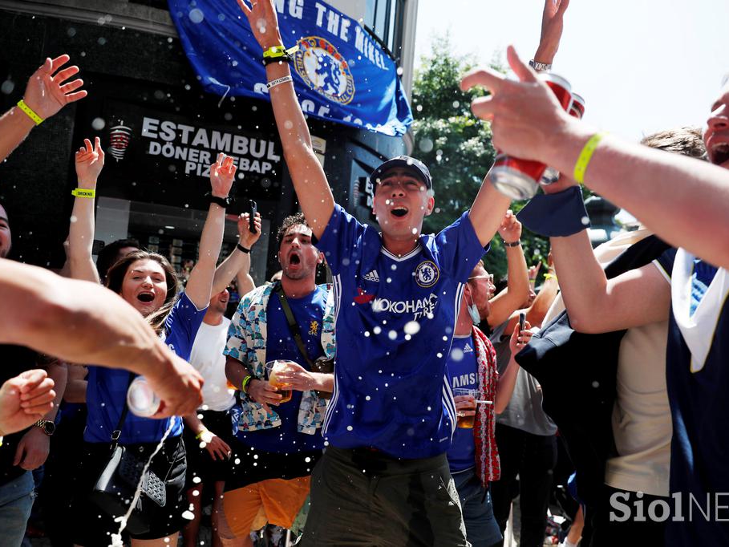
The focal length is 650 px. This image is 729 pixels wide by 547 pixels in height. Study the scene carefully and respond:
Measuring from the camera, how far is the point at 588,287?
208cm

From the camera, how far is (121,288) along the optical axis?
4.13m

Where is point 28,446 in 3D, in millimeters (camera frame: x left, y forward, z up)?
(1746, 3400, -898)

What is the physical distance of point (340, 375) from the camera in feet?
9.90

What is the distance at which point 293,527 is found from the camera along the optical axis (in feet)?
14.4

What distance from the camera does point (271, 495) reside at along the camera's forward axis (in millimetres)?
4774

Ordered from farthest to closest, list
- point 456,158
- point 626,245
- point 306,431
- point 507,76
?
point 456,158, point 306,431, point 626,245, point 507,76

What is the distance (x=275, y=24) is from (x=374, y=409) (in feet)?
6.00

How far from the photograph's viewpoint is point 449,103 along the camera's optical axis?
79.6 feet

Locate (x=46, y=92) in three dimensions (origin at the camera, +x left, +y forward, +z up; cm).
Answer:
(162, 332, 92)

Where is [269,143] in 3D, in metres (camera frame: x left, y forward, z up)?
(1.55, 10.66, 2.14)

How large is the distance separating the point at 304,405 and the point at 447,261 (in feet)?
6.74

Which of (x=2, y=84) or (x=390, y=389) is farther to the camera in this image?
(x=2, y=84)

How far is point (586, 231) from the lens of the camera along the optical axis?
2.10 metres

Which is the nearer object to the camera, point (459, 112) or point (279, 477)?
point (279, 477)

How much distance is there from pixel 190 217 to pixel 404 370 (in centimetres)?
984

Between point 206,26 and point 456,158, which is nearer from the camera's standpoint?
point 206,26

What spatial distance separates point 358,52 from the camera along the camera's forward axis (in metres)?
11.2

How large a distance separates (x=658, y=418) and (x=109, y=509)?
275 centimetres

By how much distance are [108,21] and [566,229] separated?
9242mm

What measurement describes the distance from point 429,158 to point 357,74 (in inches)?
441

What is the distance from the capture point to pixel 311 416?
4677mm

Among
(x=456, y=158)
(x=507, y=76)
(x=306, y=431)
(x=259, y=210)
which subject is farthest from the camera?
(x=456, y=158)
